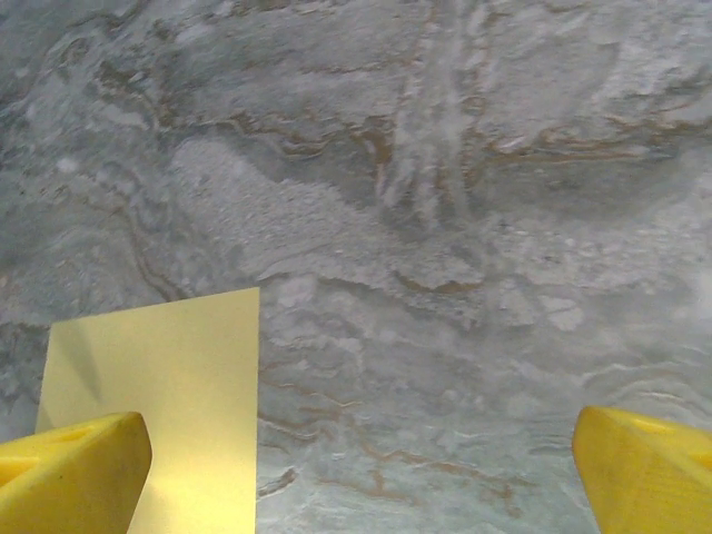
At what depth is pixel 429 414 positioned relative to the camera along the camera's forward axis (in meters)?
0.179

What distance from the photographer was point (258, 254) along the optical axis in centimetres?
24.2

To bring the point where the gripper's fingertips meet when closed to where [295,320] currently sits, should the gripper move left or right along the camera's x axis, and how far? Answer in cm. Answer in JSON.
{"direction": "left", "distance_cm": 3.3}

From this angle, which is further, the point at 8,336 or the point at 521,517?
the point at 8,336

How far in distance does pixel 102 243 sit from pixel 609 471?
334mm

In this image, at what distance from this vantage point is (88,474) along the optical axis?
75 mm

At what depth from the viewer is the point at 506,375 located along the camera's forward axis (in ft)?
0.555

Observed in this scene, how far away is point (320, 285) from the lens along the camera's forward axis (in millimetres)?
219

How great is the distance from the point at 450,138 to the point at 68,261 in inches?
11.74

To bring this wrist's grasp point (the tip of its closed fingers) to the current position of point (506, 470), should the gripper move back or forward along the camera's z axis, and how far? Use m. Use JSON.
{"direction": "forward", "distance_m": 0.068}

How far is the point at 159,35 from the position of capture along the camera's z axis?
1.125 ft

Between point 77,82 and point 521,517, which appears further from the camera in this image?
point 77,82

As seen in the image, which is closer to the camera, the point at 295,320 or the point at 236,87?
the point at 295,320

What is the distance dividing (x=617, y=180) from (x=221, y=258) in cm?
20.3

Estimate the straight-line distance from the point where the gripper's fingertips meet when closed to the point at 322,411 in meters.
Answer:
0.115

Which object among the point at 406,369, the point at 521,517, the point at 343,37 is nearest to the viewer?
the point at 521,517

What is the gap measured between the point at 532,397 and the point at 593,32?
15.5 centimetres

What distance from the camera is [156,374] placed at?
0.258 metres

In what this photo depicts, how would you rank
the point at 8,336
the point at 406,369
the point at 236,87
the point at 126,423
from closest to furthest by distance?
the point at 126,423 < the point at 406,369 < the point at 236,87 < the point at 8,336

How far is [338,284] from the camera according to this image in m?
0.214

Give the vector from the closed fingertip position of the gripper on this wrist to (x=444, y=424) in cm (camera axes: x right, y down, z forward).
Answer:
(3.4, 2.8, 8.3)

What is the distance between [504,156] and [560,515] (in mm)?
141

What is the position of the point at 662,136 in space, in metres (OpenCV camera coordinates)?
(0.115, -0.050, 0.163)

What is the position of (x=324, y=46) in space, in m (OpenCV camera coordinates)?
(-0.020, -0.131, 0.255)

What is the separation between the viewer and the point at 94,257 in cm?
31.5

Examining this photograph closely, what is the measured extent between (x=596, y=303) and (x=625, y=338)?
1.6 cm

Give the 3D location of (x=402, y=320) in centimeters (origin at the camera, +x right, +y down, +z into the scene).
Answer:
(2.0, 2.4, 19.4)
